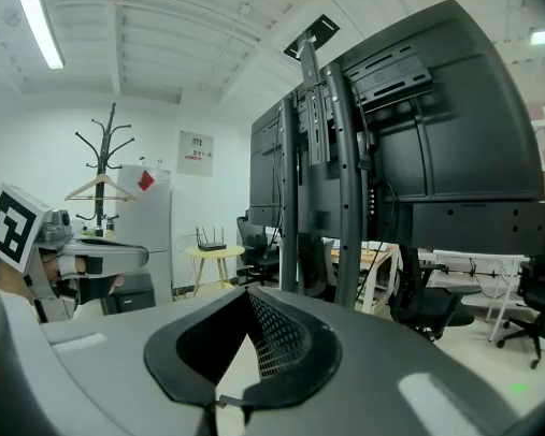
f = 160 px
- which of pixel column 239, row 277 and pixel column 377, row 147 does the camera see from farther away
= pixel column 239, row 277
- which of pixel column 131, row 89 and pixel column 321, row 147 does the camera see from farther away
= pixel column 131, row 89
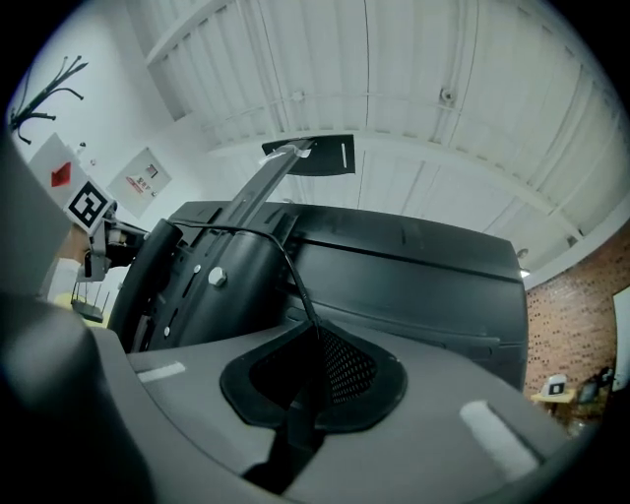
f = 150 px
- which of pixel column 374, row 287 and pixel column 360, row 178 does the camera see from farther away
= pixel column 360, row 178
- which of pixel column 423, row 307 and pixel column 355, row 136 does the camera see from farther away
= pixel column 355, row 136
